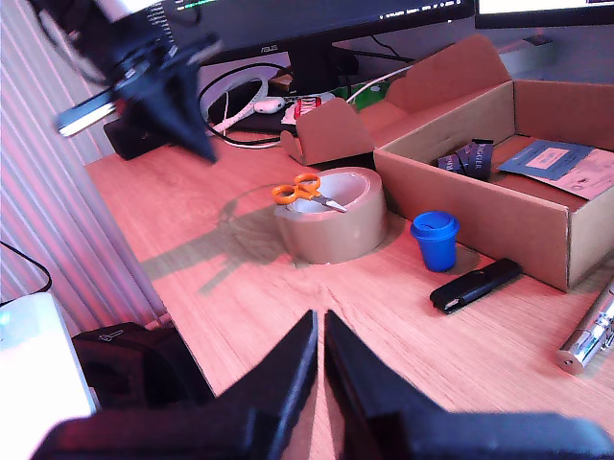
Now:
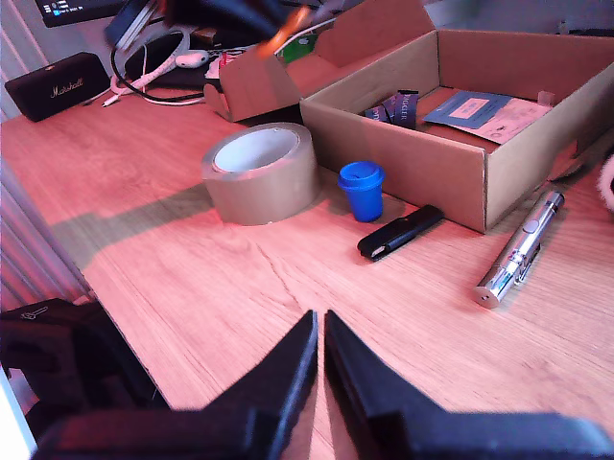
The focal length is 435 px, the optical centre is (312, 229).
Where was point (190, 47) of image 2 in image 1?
[268, 94]
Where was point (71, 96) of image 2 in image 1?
[159, 138]
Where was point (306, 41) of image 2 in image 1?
[378, 88]
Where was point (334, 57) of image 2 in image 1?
[405, 103]
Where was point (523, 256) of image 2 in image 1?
[610, 320]
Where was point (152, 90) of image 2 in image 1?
[232, 133]
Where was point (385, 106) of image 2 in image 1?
[458, 155]
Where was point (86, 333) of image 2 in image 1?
[156, 359]
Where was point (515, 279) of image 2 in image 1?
[602, 344]
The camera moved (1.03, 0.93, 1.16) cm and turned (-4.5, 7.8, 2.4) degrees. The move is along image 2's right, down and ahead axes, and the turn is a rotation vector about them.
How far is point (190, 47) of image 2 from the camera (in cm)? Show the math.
In image 1: (268, 94)
Lens distortion: small
Without the rotation = (268, 94) rotated by (4.5, -7.8, -2.4) degrees = (198, 55)
Disparity in x = 198 - 190 = 8 px, too small to triangulate
Depth by eye ≈ 83.7 cm
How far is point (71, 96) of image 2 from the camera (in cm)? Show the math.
In image 1: (159, 138)
Lens distortion: small
Without the rotation = (159, 138) rotated by (4.5, -7.8, -2.4) degrees = (80, 103)
Disparity in x = 80 - 71 = 9 px, too small to triangulate
Depth by eye ≈ 81.7 cm
